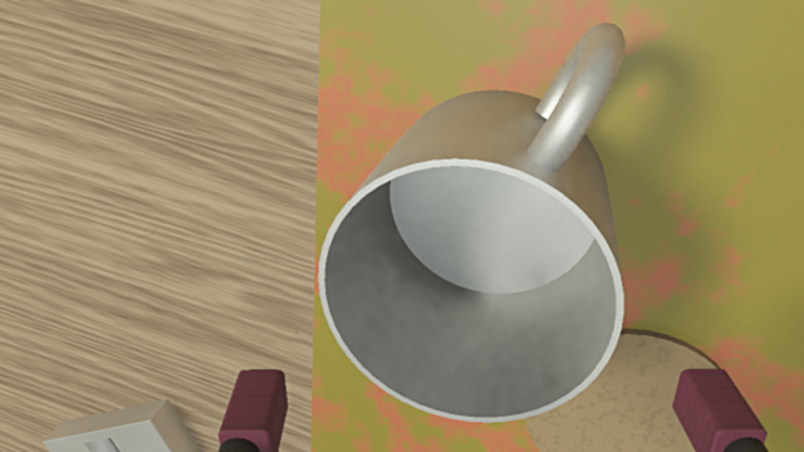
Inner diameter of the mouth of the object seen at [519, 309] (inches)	3 in
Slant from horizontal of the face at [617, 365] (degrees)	0 degrees
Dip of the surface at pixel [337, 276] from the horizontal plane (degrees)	90 degrees
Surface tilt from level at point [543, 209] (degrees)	0 degrees
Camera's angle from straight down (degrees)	29 degrees
